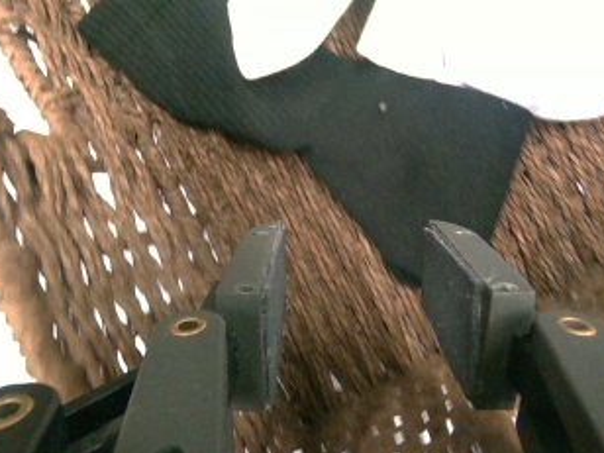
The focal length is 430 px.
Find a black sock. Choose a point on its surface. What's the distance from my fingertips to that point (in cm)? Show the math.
Where the fingertips would meet: pixel (356, 259), depth ≈ 11.2 cm
Black sock: pixel (408, 142), depth ≈ 19.3 cm
Forward = object depth − fingertip depth = 19.3 − 11.2 = 8.1 cm
Right of the fingertips ≈ 3.0 cm
Down from the fingertips ≈ -4.8 cm
Total distance = √(forward² + right² + down²) = √(8.1² + 3.0² + (-4.8)²) = 9.9 cm
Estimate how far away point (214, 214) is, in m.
0.201
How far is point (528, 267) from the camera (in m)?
0.195
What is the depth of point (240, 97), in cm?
19.3
